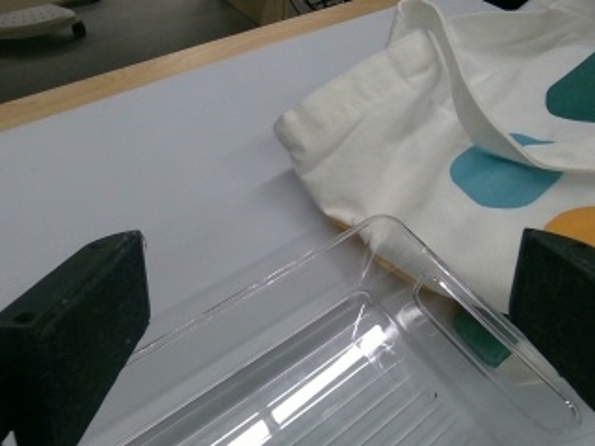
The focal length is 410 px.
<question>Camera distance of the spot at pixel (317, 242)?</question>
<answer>29.1cm</answer>
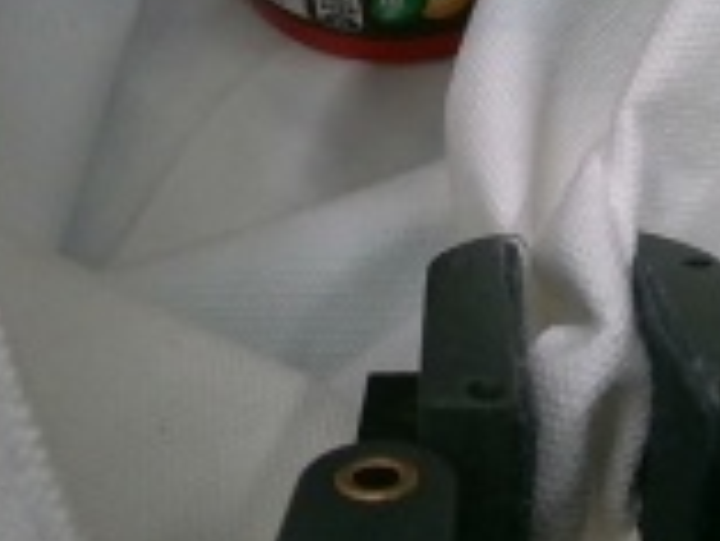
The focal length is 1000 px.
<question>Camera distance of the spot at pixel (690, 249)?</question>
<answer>9.0cm</answer>
